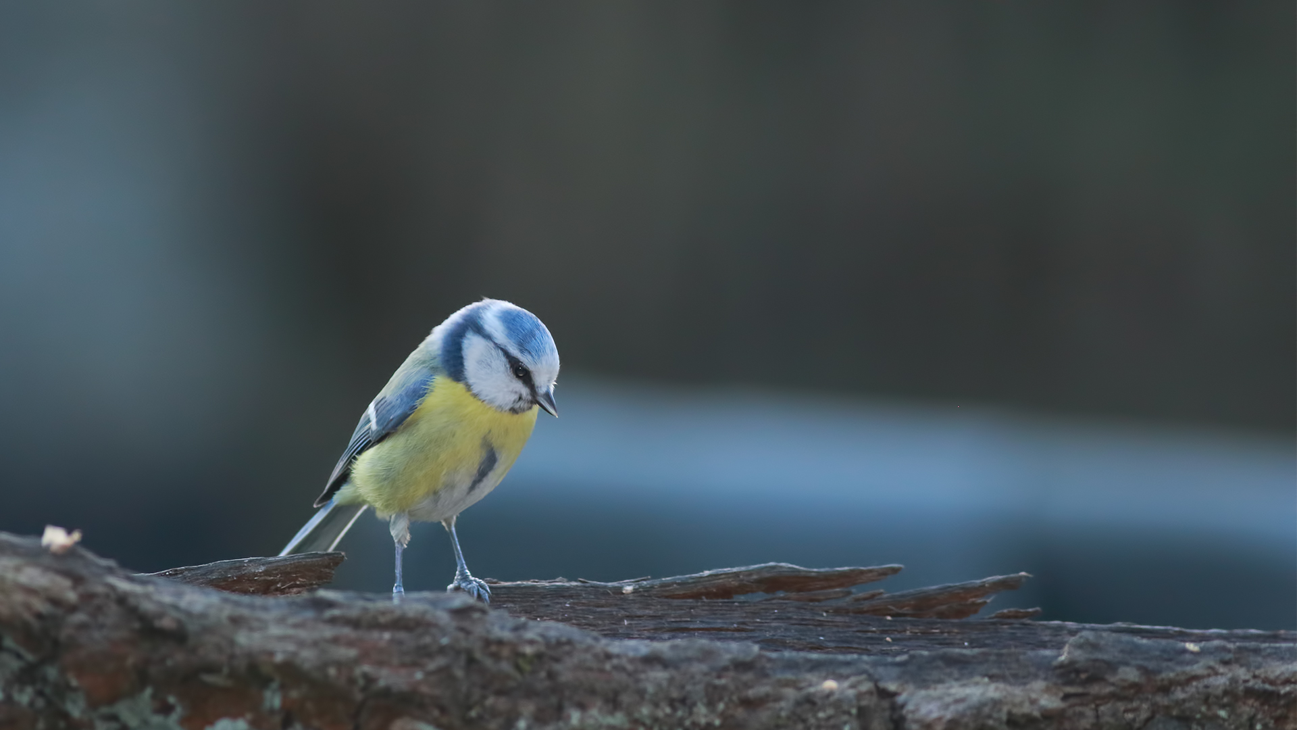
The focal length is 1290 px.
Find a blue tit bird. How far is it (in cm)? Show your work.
Pixel: (442, 431)
Edges: (290, 553), (536, 317)
Size in pixels = √((536 - 290)² + (553 - 317)²) = 341 px
Real size ≈ 10.5 cm
Distance from the camera = focal length × real size / size in pixels = 1290 × 10.5 / 341 = 39.7 cm
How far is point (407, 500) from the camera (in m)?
0.396
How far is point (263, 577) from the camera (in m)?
0.349
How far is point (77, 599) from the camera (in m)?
0.249
